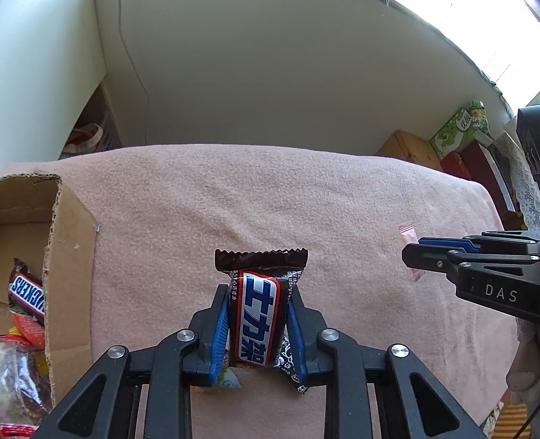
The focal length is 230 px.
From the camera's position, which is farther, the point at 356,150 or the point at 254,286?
the point at 356,150

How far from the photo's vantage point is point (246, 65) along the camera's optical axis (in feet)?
1.574

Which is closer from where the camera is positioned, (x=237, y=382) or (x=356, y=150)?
(x=237, y=382)

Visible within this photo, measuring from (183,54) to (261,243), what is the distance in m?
0.512

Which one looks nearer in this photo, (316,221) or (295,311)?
(295,311)

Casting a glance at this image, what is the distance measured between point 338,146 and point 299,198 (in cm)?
70.0

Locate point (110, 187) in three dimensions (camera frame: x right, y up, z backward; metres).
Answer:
(-0.134, 0.029, -0.162)

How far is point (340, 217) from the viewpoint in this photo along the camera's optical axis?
0.200m

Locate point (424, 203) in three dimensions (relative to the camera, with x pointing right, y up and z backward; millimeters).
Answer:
(188, 21, -237)

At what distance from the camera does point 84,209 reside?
123 millimetres

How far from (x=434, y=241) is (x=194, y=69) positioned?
0.585 meters

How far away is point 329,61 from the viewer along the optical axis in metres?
0.487

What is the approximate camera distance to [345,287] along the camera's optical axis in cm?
17.3

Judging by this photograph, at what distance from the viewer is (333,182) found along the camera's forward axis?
0.702 feet

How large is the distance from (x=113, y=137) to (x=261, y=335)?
760mm

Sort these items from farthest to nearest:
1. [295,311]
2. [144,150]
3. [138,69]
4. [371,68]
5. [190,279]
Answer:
[371,68] → [138,69] → [144,150] → [190,279] → [295,311]

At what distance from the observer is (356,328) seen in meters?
0.161

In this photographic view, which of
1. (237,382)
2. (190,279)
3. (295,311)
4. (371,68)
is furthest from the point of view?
(371,68)

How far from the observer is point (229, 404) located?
0.387ft

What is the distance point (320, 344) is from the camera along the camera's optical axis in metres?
0.071

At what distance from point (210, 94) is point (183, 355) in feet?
2.045

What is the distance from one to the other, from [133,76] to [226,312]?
0.618 metres

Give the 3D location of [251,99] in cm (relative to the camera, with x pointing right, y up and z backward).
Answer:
(-4.8, 33.4, -58.3)
